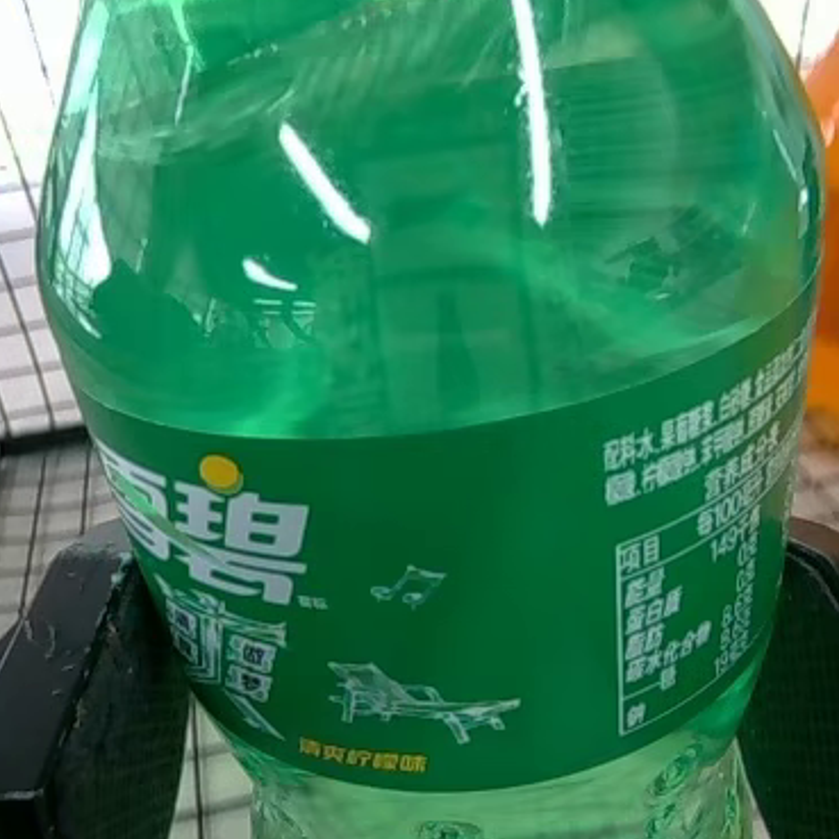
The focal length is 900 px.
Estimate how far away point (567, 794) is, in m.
0.069
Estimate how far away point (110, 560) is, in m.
0.077
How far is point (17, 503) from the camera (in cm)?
26.8
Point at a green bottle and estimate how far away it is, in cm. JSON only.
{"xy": [494, 524], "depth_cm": 5.6}
